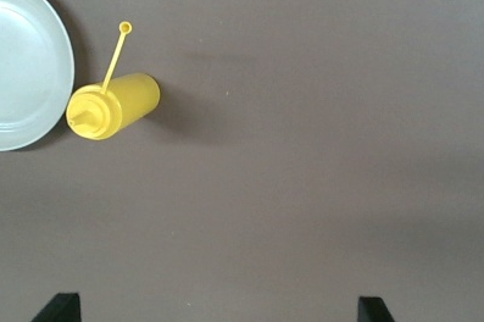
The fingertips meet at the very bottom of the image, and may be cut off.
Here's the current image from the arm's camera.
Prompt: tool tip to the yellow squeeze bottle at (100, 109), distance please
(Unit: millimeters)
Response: approx. 263 mm

